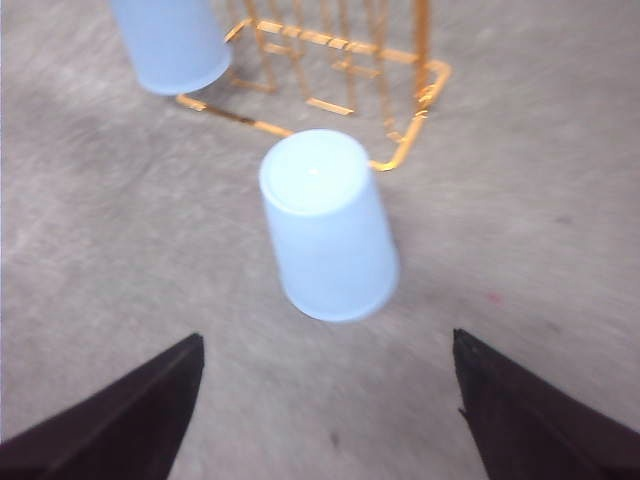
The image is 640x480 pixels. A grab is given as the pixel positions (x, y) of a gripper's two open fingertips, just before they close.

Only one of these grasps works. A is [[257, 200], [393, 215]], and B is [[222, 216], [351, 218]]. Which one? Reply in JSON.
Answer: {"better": "A", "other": "finger_hits_object"}

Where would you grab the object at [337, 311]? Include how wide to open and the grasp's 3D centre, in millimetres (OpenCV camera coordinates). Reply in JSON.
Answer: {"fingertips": [[254, 235], [398, 199]], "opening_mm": 82, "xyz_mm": [-1, -12, 248]}

